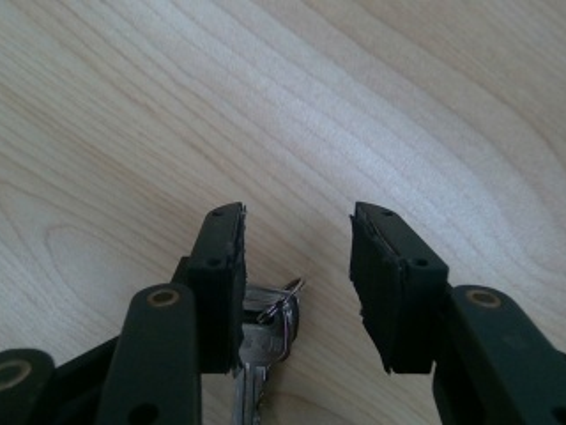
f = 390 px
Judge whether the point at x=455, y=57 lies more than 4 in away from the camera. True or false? True
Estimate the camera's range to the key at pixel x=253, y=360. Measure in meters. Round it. It's about 0.13 m away.
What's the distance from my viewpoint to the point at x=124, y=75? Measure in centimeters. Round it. Around 14 cm.
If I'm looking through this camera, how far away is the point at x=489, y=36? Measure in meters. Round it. 0.14 m, roughly.
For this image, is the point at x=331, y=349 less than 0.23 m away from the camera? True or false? True
